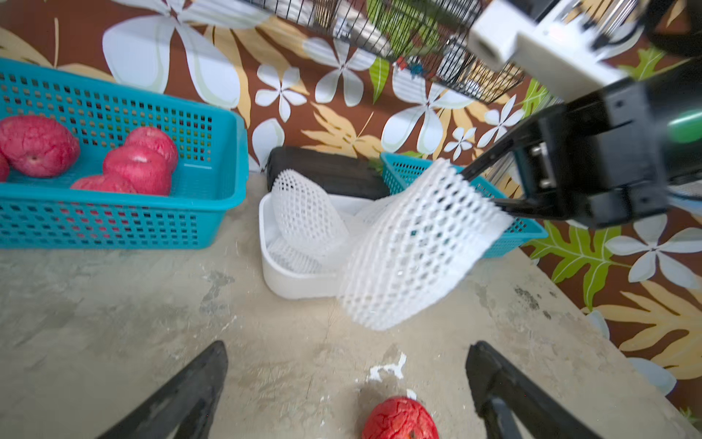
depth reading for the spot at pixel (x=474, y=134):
70cm.
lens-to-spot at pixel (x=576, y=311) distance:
56cm.
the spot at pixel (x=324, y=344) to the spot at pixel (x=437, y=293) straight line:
19cm.
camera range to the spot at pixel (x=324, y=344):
31cm.
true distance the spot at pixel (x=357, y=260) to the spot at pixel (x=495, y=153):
12cm.
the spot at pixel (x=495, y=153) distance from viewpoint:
17cm.
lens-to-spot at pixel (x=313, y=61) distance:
46cm.
